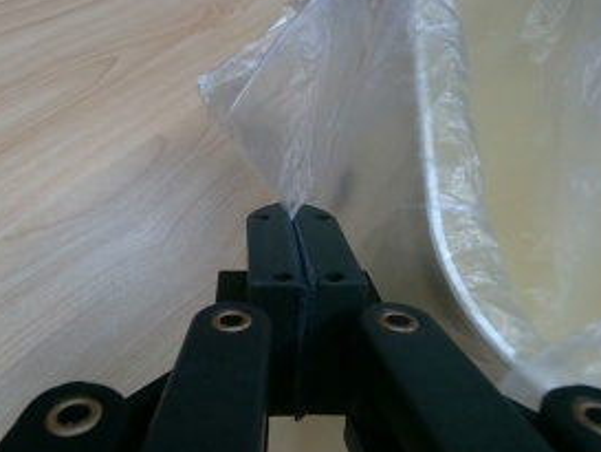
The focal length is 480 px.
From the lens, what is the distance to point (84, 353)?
0.591 ft

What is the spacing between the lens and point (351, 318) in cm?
8.5

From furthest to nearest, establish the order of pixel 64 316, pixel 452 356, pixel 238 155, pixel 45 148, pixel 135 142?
pixel 238 155, pixel 135 142, pixel 45 148, pixel 64 316, pixel 452 356

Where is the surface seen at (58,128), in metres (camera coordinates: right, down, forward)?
(-0.126, -0.050, 0.235)

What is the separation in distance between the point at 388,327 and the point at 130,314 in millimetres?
149

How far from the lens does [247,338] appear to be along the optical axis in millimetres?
70

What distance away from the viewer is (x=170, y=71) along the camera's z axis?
28.8 cm

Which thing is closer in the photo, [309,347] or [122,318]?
[309,347]

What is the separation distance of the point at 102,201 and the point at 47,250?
3.6 centimetres

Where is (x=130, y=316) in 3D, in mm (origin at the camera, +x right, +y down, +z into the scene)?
(-72, 38, 196)

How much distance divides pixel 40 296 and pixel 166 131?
0.12m

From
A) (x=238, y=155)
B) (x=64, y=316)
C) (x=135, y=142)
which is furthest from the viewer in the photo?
(x=238, y=155)

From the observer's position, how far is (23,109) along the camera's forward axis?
0.767 feet

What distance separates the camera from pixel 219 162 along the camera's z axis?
0.857 ft

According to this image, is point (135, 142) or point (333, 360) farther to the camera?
point (135, 142)

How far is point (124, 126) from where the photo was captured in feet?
0.82

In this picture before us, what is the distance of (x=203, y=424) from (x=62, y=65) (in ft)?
0.88

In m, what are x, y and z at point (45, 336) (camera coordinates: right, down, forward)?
(-0.101, 0.044, 0.178)

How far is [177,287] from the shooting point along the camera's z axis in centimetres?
21.1

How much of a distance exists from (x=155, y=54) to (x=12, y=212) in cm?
14.2

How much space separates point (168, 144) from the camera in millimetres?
255

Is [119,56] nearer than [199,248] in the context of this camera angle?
No

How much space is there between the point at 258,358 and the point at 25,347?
0.492 ft
